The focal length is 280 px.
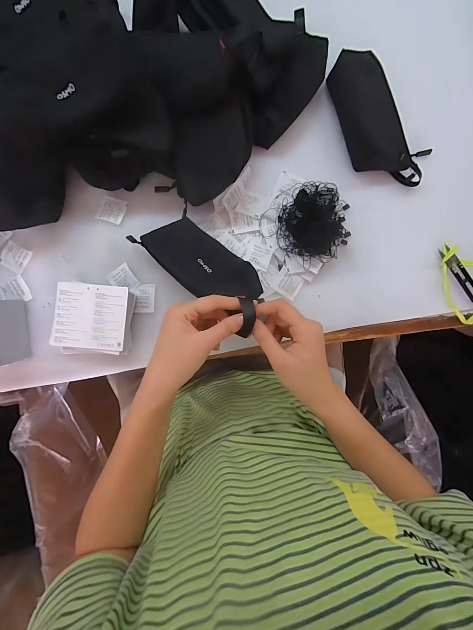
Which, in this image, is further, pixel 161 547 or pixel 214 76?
pixel 214 76

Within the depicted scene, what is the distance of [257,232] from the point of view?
434 millimetres

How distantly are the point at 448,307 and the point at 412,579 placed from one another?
390mm

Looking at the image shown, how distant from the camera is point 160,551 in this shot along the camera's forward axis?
0.774ft

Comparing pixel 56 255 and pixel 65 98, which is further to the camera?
pixel 56 255

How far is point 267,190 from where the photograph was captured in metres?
0.44

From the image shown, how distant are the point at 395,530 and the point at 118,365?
1.278 ft

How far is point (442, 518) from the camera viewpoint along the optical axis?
0.27 meters

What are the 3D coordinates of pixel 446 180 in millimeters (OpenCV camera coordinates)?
(390, -251, 511)

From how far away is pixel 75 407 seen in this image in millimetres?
651

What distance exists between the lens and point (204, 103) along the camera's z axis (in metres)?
0.36

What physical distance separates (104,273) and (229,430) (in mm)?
295

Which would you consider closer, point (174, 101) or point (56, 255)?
point (174, 101)

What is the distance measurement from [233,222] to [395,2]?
63.1cm

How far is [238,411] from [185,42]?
45.6cm

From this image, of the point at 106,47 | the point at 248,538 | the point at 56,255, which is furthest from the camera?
the point at 56,255

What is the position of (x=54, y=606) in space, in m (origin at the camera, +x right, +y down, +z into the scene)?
(-0.152, 0.244, 0.236)

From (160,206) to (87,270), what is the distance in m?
0.15

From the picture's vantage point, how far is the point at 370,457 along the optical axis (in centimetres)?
31.5

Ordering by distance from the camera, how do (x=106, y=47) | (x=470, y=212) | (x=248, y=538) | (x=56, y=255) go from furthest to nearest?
1. (x=470, y=212)
2. (x=56, y=255)
3. (x=106, y=47)
4. (x=248, y=538)

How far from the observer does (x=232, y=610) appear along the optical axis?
181 mm

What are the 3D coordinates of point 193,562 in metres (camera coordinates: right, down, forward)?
(-0.033, 0.192, 0.218)

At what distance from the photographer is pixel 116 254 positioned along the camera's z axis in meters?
0.42
